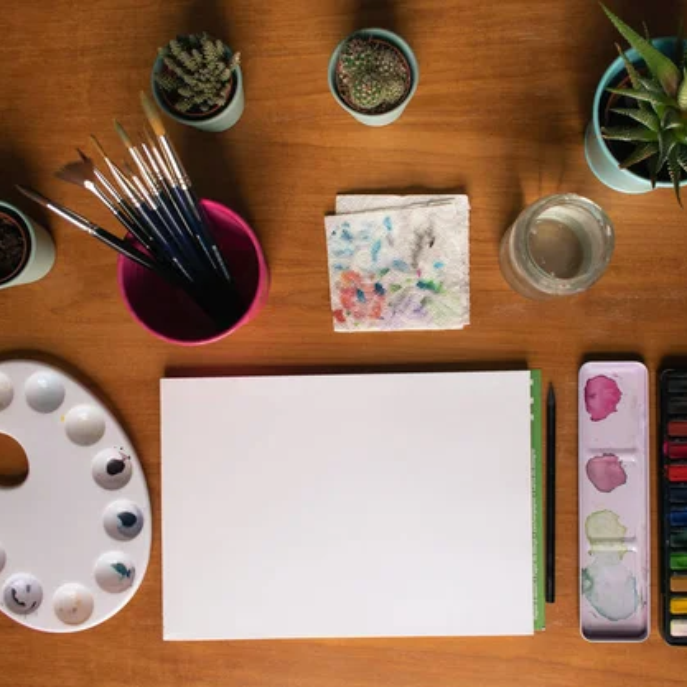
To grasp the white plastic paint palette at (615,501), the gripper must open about 0.05 m.
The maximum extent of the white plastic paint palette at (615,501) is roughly 0.22 m.
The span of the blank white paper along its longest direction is 0.29 m.
